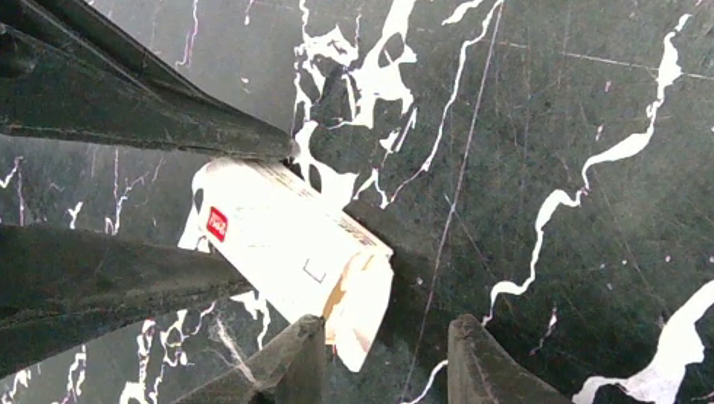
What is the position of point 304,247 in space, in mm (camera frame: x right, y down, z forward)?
(-13, 12, 161)

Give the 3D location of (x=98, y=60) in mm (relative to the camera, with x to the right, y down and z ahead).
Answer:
(-61, -33, 159)

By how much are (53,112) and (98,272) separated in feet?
0.168

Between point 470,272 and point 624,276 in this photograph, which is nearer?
point 624,276

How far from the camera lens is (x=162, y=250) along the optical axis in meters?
0.189

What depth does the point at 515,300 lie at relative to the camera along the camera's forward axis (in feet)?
0.461

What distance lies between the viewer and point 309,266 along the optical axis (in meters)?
0.158

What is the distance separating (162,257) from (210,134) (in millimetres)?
44

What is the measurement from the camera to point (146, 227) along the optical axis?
24.4cm

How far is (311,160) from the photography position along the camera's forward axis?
183 millimetres

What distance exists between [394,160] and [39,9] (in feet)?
0.295

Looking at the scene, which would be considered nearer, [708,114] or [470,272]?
[708,114]

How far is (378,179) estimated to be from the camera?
16.7 cm

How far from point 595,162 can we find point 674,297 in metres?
0.031

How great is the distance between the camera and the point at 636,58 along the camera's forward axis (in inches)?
4.78

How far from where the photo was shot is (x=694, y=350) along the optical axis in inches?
4.51

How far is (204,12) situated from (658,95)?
0.488ft

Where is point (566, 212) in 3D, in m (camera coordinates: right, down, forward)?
(0.045, 0.002, 0.132)

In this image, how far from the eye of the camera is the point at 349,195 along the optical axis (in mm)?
174

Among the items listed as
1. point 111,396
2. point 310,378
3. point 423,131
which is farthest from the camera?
point 111,396

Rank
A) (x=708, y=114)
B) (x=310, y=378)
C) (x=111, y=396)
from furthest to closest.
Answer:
(x=111, y=396)
(x=310, y=378)
(x=708, y=114)

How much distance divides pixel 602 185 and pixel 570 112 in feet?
0.055
